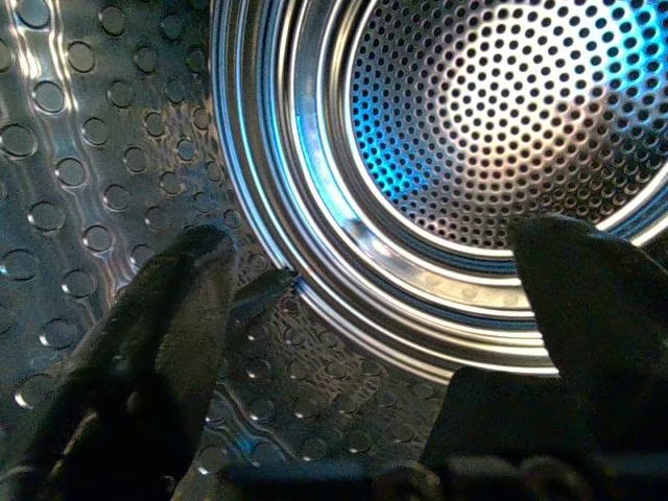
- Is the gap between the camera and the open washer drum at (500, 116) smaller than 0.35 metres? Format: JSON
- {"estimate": false}
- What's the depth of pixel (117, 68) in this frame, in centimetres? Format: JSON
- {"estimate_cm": 35.2}
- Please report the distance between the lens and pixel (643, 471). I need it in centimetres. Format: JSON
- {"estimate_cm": 6.1}
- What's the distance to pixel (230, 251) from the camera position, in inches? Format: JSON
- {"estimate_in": 3.6}
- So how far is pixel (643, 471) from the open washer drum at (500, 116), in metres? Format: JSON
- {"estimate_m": 0.427}
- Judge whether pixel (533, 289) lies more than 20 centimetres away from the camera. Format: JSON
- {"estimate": false}
